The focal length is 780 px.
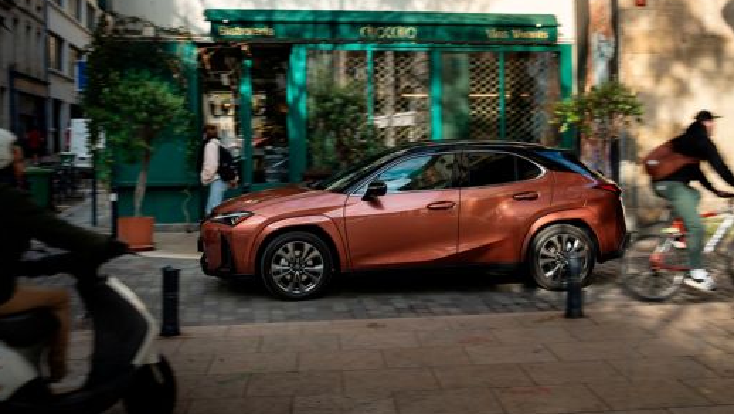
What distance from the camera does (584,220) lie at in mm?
8106

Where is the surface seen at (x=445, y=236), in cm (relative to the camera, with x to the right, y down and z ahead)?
(79, 29, 784)

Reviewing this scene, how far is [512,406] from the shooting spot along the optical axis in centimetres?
456

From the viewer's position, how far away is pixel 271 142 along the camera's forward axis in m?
13.4

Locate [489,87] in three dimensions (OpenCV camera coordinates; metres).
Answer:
(2.18, -2.13, 13.85)

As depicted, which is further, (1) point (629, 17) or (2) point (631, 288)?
(1) point (629, 17)

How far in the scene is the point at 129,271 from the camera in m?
9.45

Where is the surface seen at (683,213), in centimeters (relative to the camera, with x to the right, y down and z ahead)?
(299, 6, 743)

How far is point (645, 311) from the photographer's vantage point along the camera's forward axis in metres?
7.00

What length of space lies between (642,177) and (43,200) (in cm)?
1039

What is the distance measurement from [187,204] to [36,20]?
101 feet

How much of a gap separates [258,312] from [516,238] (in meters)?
2.73

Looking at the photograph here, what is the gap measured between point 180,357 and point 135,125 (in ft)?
18.6

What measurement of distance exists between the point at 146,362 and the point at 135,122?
7070 mm

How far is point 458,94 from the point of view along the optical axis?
45.2 feet

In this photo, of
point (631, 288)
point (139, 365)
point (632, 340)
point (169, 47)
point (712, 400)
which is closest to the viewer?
point (139, 365)

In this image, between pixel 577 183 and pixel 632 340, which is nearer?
pixel 632 340

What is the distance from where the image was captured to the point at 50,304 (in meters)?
3.79

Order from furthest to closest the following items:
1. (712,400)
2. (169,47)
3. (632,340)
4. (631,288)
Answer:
(169,47) → (631,288) → (632,340) → (712,400)

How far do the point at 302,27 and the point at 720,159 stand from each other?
25.0 ft

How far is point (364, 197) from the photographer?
7712mm

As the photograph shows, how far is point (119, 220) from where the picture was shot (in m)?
10.9
